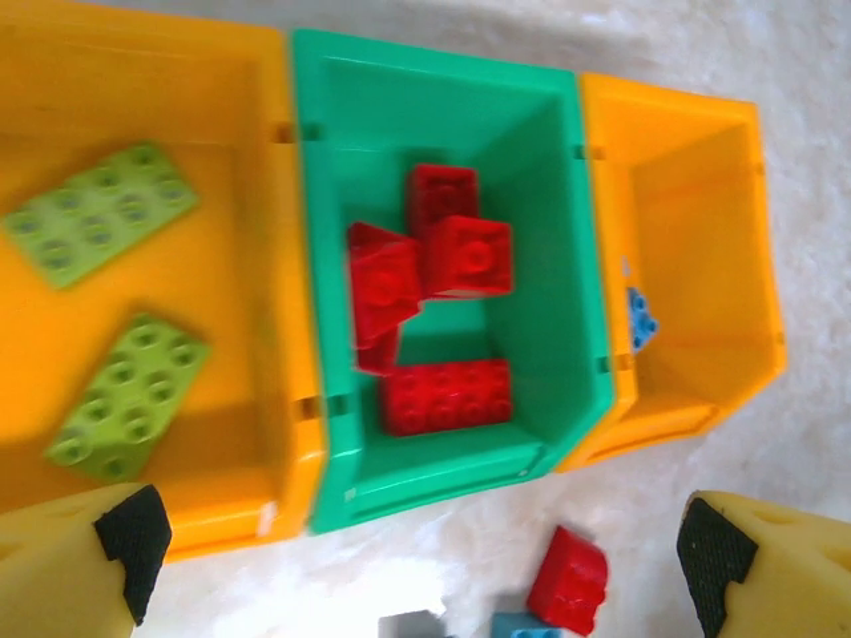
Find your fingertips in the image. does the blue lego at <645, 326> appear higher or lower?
higher

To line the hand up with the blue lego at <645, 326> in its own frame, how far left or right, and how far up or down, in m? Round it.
right by 0.13m; down by 0.06m

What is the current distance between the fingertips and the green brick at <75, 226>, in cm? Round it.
18cm

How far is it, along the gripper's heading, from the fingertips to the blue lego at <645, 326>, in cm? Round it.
20cm

